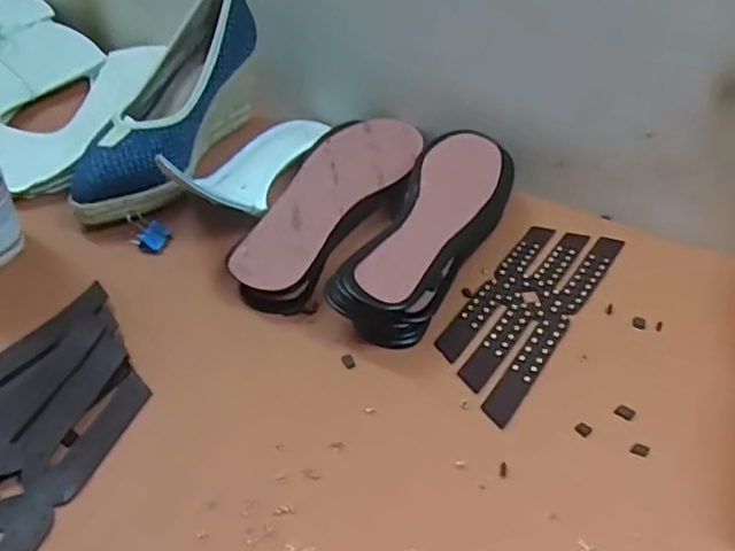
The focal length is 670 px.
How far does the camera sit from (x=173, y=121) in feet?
1.701

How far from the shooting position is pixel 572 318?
47.2 centimetres

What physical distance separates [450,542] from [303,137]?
36.7 cm

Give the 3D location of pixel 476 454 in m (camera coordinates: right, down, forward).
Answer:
(0.064, 0.105, 0.390)

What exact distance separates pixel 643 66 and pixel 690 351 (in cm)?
28.1

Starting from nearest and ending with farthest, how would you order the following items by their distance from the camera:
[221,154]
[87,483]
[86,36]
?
1. [87,483]
2. [221,154]
3. [86,36]

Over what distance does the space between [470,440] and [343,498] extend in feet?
0.278

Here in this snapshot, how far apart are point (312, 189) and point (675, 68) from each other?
1.134 feet

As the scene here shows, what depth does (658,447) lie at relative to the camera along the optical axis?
1.331 feet

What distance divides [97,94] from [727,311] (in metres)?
0.565

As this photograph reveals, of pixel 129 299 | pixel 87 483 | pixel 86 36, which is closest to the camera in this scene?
pixel 87 483

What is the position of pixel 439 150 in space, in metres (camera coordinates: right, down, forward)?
(0.057, -0.099, 0.532)

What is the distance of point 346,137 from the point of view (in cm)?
57.1

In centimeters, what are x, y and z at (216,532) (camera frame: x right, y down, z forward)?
(-7.7, 13.2, 34.2)

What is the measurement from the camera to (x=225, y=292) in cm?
46.8

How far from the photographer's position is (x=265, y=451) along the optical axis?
379 mm

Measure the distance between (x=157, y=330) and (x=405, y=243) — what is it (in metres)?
0.174

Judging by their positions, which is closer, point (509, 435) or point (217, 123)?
point (509, 435)

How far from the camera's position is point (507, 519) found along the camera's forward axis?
36.3cm

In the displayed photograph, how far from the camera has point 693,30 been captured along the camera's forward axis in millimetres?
581

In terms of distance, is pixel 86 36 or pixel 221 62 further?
pixel 86 36

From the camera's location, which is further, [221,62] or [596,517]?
[221,62]

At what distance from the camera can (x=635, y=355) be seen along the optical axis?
455 millimetres
